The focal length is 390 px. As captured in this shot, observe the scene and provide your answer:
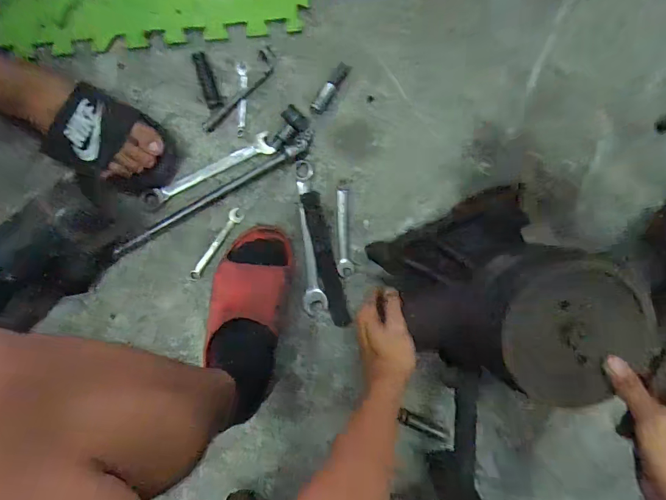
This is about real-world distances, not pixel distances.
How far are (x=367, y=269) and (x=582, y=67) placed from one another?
422 mm

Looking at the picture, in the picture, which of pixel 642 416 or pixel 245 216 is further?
pixel 245 216

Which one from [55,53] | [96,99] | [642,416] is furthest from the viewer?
[55,53]

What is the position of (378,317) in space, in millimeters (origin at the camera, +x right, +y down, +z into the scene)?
(54, 82, 486)

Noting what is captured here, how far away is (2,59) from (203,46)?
28.7cm

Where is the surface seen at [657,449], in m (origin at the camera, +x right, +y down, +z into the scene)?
(0.275, 0.171, 0.367)

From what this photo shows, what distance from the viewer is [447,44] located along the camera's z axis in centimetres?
59.4

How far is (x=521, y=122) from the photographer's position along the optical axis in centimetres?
60.6

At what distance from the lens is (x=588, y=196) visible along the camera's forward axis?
0.61 meters

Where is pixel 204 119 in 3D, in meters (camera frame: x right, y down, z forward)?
(-0.189, -0.191, 0.555)

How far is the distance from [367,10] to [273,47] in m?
0.14

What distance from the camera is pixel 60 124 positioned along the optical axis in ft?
1.51

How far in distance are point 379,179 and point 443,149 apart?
0.10 meters

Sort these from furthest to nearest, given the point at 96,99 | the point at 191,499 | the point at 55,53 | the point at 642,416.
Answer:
the point at 191,499, the point at 55,53, the point at 96,99, the point at 642,416

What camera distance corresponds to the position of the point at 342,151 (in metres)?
0.58

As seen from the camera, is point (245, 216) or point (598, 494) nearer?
point (245, 216)

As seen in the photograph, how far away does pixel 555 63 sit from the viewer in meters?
0.60

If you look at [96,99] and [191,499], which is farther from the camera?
[191,499]

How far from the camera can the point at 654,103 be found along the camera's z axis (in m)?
0.60

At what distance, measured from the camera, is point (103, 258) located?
55.1 centimetres

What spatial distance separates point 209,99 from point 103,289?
32.6 centimetres

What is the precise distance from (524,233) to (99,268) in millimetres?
619

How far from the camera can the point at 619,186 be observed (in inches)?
23.92
